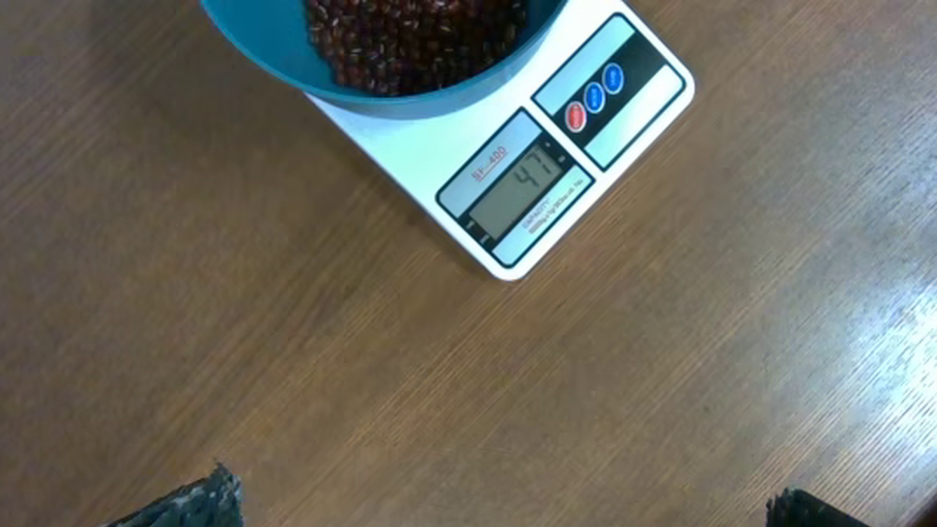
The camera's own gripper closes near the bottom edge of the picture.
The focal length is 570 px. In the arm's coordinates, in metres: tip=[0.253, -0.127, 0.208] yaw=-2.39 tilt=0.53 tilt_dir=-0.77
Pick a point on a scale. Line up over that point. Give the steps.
Scale: pixel (505, 164)
Where the gripper would land: (521, 405)
Offset right in the picture: about -0.009 m
Offset up in the picture: about 0.128 m
Picture right, in the arm's axes = (cos(yaw), sin(yaw)) = (cos(-2.39), sin(-2.39)) = (-0.731, -0.683)
Picture up, in the arm's axes = (-sin(yaw), cos(yaw)) = (0.683, -0.731)
Move = offset right * picture right + offset up * picture up = -0.009 * (-0.731, -0.683) + 0.128 * (0.683, -0.731) = (0.094, -0.087) m
Goal = tip + move = (0.253, -0.127) + (0.094, -0.087) = (0.347, -0.214) m
Length of the move = sqrt(0.094^2 + (-0.087)^2) = 0.128 m
Lined up to begin with (within 0.02 m)? 0.128 >= 0.02, so no
